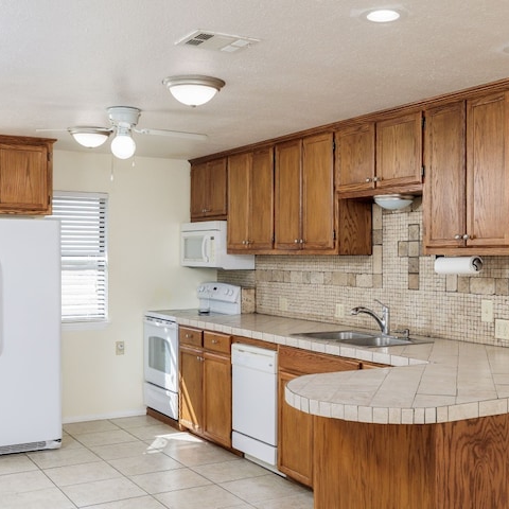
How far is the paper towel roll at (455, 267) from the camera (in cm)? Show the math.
Endpoints: (433, 265), (483, 265)
Physical span ~ 26.5 cm
Apparent span = 483 - 433 = 50 px
Focal length ~ 720 px
Depth = focal length * physical span / apparent span = 720 * 26.5 / 50 = 381.6 cm
